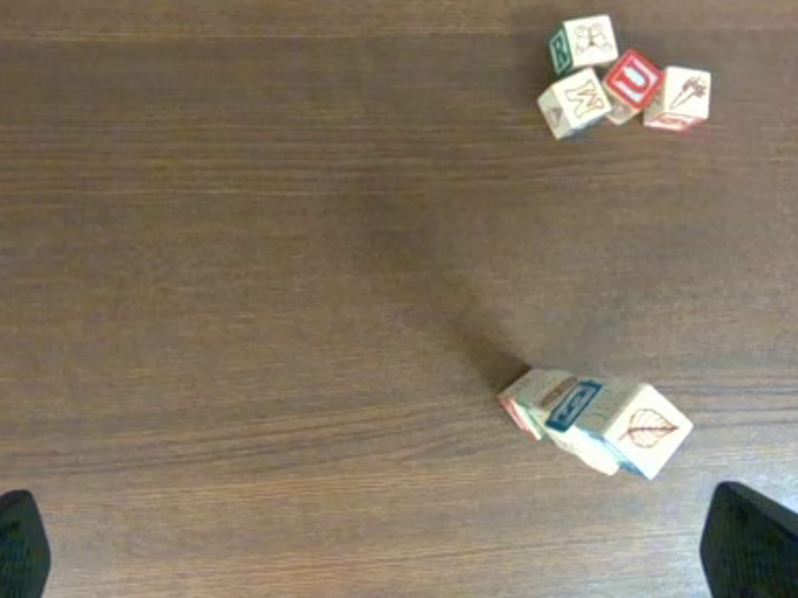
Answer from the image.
* **fingertip distance (the K-and-pineapple block at column 582, row 44):** 15.7 inches.
* **the pale block at column 574, row 100 side relative to gripper (left/right):** Right.
* **the cube at column 680, row 109 from gripper fingertips:** 16.1 inches.
* **remaining gripper advance to the pale block at column 574, row 100:** 14.1 inches.
